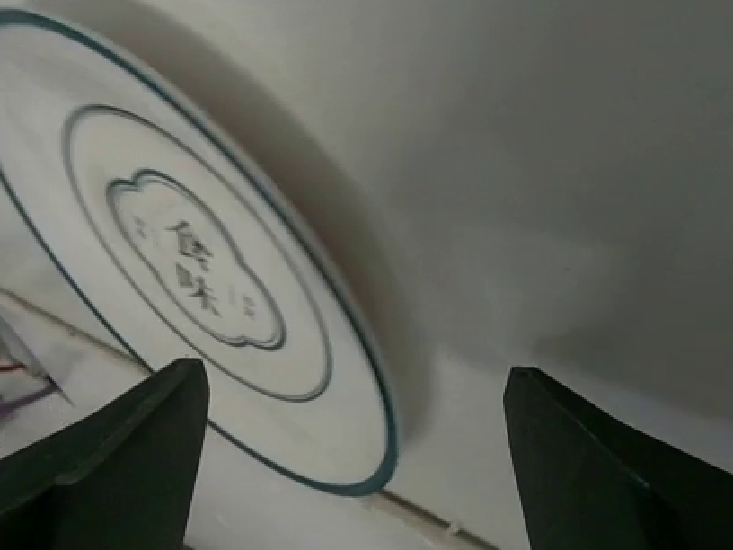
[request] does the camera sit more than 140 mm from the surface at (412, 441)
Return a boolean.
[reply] True
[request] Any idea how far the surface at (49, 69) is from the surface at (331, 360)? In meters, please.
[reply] Approximately 0.110 m.
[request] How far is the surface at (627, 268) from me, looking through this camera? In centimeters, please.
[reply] Around 11.8 cm.
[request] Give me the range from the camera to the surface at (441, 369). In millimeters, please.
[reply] Somewhere near 176 mm.
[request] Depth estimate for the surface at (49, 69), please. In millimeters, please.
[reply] Around 192 mm.
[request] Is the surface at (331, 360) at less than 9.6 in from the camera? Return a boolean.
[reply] True
